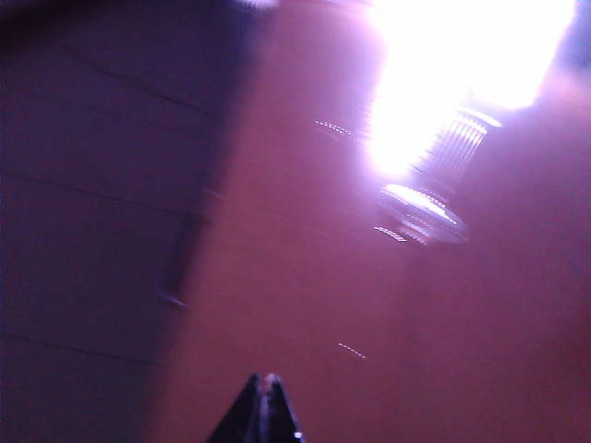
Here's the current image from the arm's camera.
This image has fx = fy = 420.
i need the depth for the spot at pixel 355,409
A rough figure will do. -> 23cm
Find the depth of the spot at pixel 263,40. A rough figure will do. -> 74cm
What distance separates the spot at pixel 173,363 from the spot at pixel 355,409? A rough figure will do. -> 10cm
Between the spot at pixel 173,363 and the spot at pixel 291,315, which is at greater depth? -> the spot at pixel 291,315
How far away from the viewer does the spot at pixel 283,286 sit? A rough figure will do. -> 29cm
